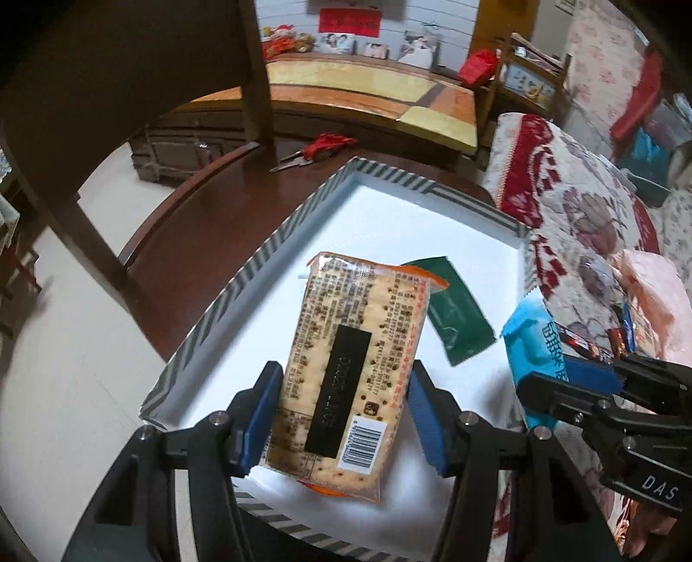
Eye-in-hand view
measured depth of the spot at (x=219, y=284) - 22.3 cm
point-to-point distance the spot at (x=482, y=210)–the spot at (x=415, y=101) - 47.8 cm
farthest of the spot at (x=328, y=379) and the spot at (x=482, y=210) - The spot at (x=482, y=210)
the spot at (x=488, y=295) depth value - 22.4 cm
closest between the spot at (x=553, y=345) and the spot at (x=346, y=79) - The spot at (x=553, y=345)
